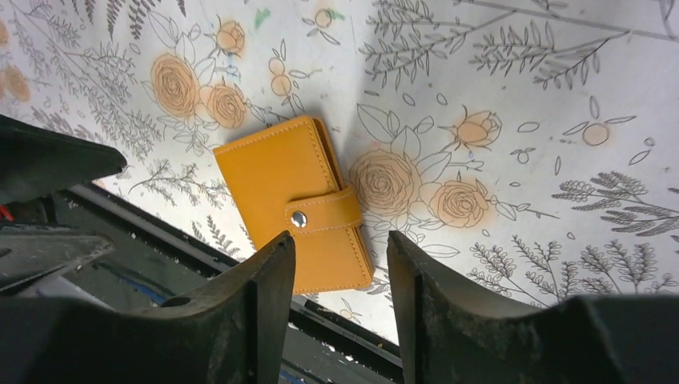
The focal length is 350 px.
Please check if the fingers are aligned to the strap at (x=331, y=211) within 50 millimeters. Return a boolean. True
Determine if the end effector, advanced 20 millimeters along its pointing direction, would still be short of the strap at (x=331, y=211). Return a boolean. True
